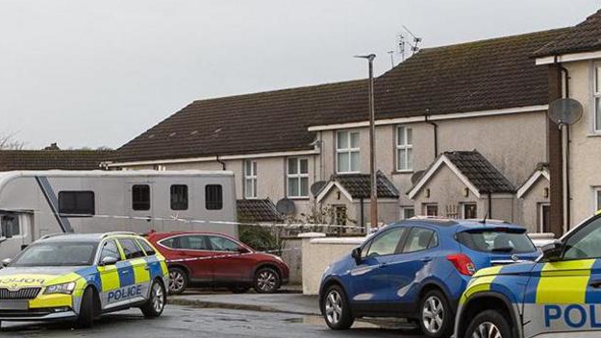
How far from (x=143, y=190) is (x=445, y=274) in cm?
2023

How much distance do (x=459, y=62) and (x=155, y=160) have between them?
16003 millimetres

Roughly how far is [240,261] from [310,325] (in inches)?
516

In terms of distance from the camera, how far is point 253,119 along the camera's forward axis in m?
60.4

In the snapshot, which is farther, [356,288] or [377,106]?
[377,106]

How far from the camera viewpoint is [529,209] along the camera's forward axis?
4252 cm

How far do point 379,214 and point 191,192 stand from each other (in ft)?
31.1

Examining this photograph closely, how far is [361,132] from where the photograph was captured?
5141 centimetres

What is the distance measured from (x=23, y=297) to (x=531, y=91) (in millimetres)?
24826

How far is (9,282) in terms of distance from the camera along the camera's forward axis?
2264 cm

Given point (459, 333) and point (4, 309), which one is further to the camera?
point (4, 309)

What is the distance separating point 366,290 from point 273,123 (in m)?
36.7

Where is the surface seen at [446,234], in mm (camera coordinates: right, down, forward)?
(2000, 901, 21146)

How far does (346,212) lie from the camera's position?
159ft

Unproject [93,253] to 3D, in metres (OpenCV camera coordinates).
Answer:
(-3.22, 1.33, 23.97)

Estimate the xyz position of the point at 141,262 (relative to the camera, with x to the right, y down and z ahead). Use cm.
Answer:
(-259, 153, 2513)

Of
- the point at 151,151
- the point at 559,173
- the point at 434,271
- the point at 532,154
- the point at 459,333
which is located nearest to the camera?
the point at 459,333

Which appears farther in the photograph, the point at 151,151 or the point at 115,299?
the point at 151,151

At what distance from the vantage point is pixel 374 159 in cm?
4633

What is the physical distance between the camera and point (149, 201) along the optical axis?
1579 inches

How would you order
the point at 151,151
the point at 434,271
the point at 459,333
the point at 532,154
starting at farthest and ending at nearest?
the point at 151,151
the point at 532,154
the point at 434,271
the point at 459,333

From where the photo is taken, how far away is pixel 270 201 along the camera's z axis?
55.4 m

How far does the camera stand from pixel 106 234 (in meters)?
24.6
